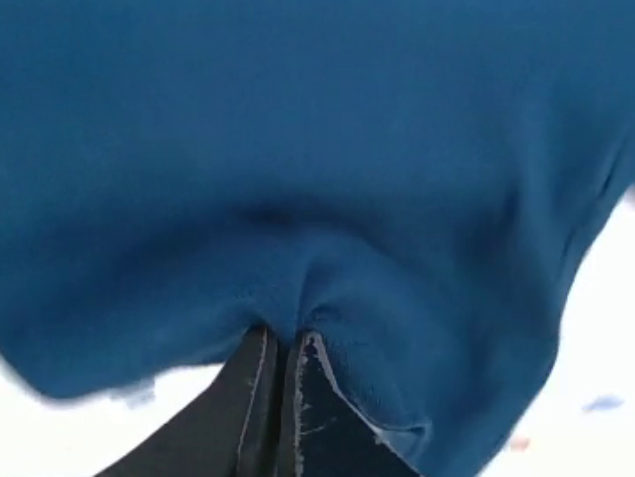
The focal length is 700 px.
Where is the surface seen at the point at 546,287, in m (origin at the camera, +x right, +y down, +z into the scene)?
(0.063, 0.013, 0.191)

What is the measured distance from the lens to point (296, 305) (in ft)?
0.59

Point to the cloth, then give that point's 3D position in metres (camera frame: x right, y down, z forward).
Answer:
(276, 118), at (-0.010, -0.030, 0.171)

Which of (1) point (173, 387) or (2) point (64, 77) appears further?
(1) point (173, 387)

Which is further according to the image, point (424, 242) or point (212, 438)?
point (424, 242)

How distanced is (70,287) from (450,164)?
106 mm

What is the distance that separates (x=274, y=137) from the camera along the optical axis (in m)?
0.17

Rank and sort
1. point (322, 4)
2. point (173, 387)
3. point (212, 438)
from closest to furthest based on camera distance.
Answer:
point (212, 438) → point (322, 4) → point (173, 387)

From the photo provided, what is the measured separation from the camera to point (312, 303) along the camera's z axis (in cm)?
18.2

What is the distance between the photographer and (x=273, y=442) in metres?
0.09

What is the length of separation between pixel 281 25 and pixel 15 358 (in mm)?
117

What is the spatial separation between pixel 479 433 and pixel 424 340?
0.04m

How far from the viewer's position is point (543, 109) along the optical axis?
0.17 metres

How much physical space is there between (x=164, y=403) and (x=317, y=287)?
6.6 cm

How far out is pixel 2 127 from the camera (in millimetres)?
171

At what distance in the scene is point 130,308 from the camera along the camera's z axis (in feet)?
0.61

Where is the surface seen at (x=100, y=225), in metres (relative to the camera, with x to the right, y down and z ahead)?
(-0.057, -0.004, 0.181)

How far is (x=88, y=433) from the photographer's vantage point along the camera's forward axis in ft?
0.71
